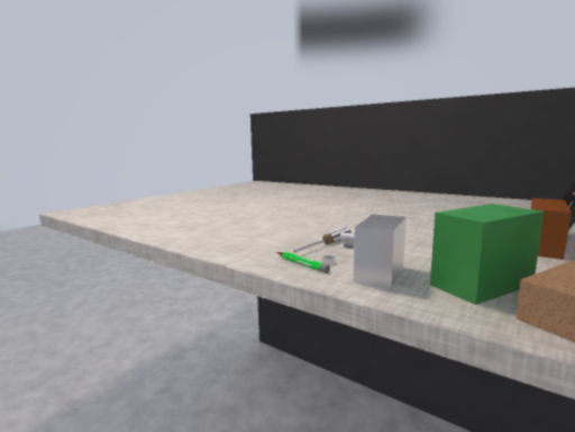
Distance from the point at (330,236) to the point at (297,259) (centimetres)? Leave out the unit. 10.0
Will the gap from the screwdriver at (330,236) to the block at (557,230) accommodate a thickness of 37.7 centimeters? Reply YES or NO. NO
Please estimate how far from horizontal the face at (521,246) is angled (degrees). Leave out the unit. 90
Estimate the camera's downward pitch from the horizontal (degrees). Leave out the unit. 12
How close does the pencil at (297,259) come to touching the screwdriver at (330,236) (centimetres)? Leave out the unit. 0.8
